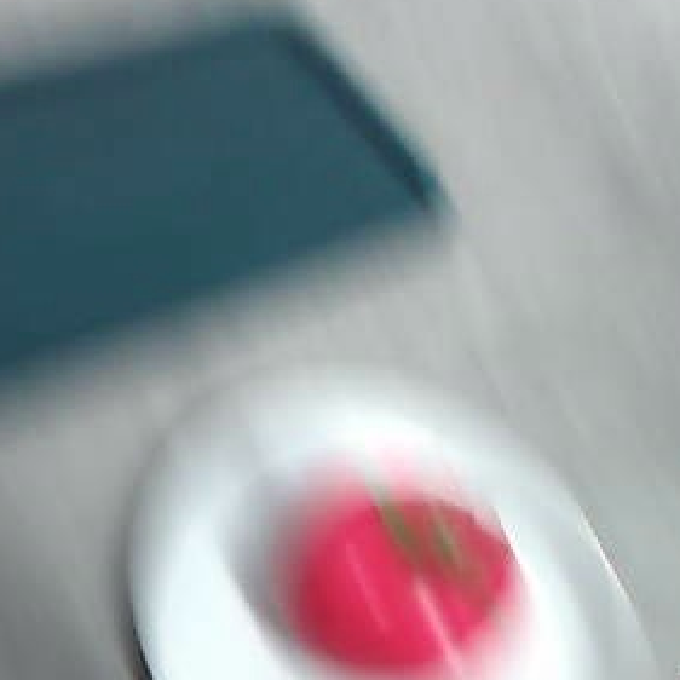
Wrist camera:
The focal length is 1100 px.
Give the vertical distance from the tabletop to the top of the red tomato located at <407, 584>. ~4.9 cm
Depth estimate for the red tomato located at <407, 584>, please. ~35.6 cm
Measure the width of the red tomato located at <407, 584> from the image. ~7.9 cm
